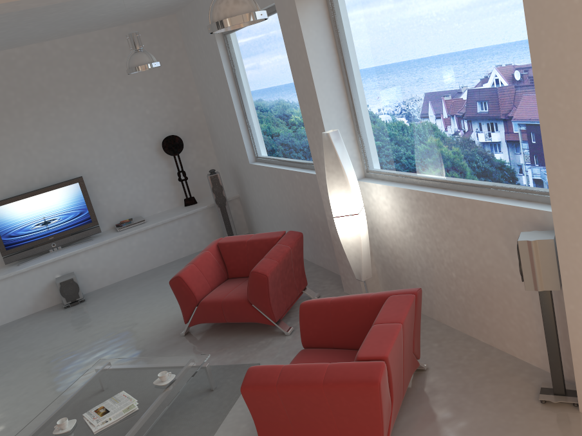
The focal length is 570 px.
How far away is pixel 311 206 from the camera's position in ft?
21.4

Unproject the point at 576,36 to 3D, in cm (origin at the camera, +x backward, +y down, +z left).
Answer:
(-268, -85, -134)

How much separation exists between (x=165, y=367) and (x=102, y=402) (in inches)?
21.7

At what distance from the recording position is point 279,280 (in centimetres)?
548

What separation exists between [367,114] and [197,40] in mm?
3994

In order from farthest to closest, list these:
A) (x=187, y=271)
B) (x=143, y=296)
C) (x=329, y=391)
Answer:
1. (x=143, y=296)
2. (x=187, y=271)
3. (x=329, y=391)

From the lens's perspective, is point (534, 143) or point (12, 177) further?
point (12, 177)

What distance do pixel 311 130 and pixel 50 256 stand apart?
15.0ft

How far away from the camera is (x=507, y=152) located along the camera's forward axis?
376cm

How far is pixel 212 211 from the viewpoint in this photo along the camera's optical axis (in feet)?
28.6

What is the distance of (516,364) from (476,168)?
1430mm

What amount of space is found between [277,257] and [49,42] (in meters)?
5.00

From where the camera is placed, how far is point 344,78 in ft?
17.0

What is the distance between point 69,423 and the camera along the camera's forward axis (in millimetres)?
4218

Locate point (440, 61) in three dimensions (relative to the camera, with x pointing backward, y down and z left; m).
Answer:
(-4.03, -1.11, -1.06)

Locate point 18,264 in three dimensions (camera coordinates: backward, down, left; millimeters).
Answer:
(-7902, 649, 3792)

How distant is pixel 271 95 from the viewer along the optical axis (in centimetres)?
681

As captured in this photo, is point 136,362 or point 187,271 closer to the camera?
point 136,362

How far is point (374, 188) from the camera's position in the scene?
16.9 ft

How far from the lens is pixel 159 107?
875 centimetres

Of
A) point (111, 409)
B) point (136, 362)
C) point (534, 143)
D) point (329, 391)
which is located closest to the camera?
point (329, 391)

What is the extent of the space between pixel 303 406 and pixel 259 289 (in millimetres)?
2004

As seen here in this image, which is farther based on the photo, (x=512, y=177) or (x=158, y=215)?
(x=158, y=215)
